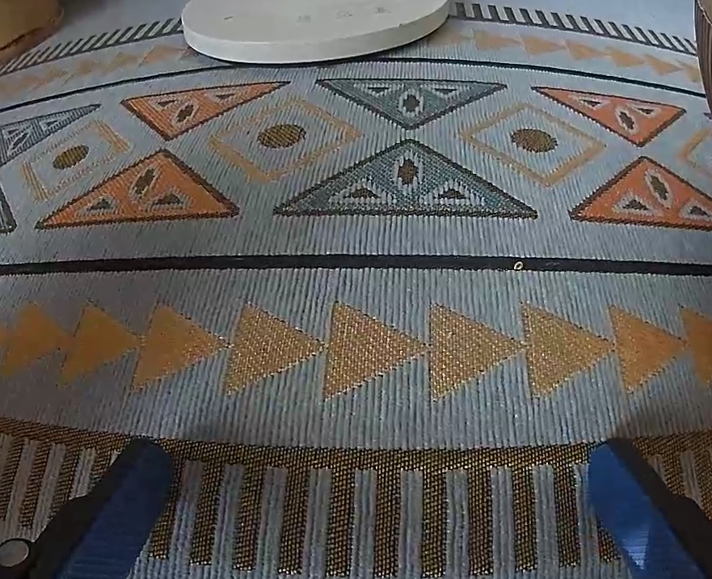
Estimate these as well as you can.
Q1. What depth does the camera see pixel x=393, y=181 at?
[A] 170 mm [B] 111 mm
A1. [A] 170 mm

Q2. What depth does the camera see pixel x=588, y=378 at?
[A] 121 mm [B] 255 mm
A2. [A] 121 mm

Q3. What depth does the camera see pixel x=343, y=36 at?
[A] 211 mm [B] 430 mm [C] 104 mm
A3. [A] 211 mm

Q4. What depth does the camera see pixel x=655, y=251 at?
[A] 147 mm [B] 95 mm
A4. [A] 147 mm

Q5. What depth does the camera see pixel x=678, y=21 at?
[A] 578 mm [B] 1223 mm [C] 273 mm
A5. [C] 273 mm

